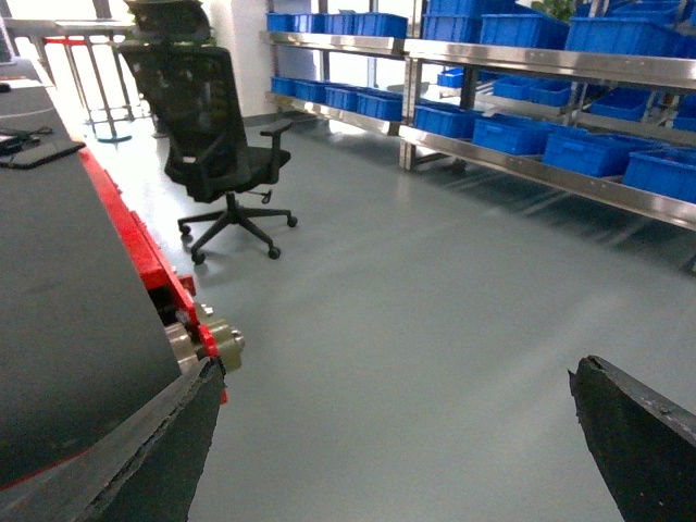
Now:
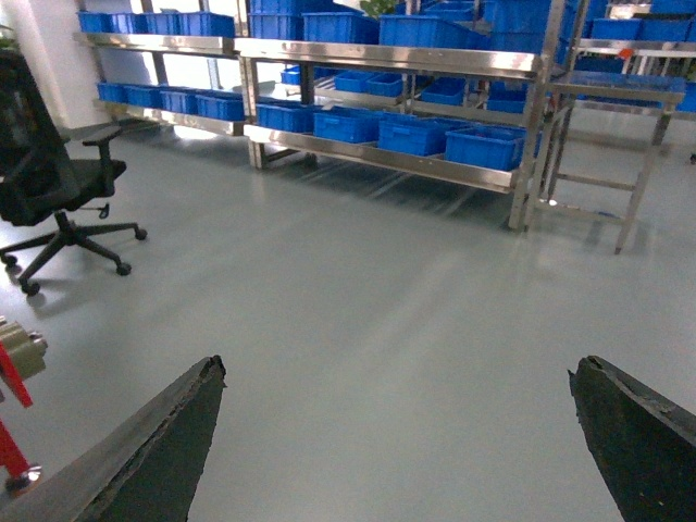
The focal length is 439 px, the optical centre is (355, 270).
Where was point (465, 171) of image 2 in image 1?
[647, 199]
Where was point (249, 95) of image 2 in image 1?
[410, 96]
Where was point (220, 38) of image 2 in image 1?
[391, 39]
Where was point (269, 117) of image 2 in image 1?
[427, 120]
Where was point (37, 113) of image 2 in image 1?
[230, 104]
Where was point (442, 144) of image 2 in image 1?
[621, 165]
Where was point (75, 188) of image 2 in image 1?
[248, 173]
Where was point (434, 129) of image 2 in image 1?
[612, 148]
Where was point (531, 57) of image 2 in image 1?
out of view
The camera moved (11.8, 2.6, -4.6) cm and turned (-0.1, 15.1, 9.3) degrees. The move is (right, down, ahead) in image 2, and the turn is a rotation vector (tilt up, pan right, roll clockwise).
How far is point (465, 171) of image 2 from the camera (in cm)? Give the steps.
Match in image 1: (647, 199)
Lens distortion: small
Without the rotation = (647, 199) rotated by (0.1, -15.1, -9.3) degrees = (490, 175)
Shift in x = 490 - 465 = 25 px
Pixels from centre = 490 - 355 = 135 px
Depth = (focal length × move right - pixels from centre × move ahead) / shift = (439 × 11.8 - 135 × (-4.6)) / 25 = (5180.2 - (-621)) / 25 = 5801.2 / 25 = 232.0 cm
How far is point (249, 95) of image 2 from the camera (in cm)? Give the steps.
Match in image 1: (410, 96)
Lens distortion: small
Without the rotation = (410, 96) rotated by (0.1, -15.1, -9.3) degrees = (265, 96)
Shift in x = 265 - 249 = 16 px
Pixels from centre = 265 - 355 = -90 px
Depth = (focal length × move right - pixels from centre × move ahead) / shift = (439 × 11.8 - (-90) × (-4.6)) / 16 = (5180.2 - 414) / 16 = 4766.2 / 16 = 297.9 cm
